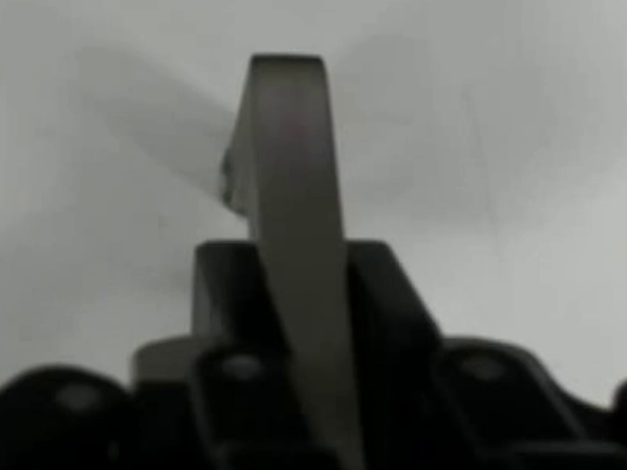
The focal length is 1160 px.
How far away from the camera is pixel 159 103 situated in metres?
0.208

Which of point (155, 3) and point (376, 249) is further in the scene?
point (155, 3)

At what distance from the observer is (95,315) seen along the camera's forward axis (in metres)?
0.189

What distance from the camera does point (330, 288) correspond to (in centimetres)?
16.1

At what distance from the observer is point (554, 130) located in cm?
22.1

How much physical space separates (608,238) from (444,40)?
4.7cm

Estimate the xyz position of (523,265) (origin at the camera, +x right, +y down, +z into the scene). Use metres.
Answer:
(0.035, 0.005, 0.209)

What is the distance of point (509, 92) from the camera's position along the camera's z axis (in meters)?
0.223

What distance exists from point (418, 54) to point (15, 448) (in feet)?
0.445

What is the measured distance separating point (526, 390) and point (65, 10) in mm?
122

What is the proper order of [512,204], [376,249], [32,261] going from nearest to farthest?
[376,249]
[32,261]
[512,204]

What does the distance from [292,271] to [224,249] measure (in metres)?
0.010

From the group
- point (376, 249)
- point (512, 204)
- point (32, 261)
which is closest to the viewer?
point (376, 249)

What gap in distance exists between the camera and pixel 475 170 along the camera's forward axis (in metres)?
0.215

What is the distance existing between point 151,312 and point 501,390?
0.076 meters

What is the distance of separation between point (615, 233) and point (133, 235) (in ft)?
0.273

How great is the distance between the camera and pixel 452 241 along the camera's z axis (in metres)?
0.208

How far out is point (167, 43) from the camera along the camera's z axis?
214mm

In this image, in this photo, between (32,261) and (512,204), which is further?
(512,204)

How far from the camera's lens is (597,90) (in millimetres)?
227

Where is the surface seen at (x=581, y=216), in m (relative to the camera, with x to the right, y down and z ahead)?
(0.045, -0.003, 0.215)

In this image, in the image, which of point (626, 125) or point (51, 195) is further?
point (626, 125)

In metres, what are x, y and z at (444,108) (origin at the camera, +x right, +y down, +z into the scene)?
(0.023, -0.023, 0.219)
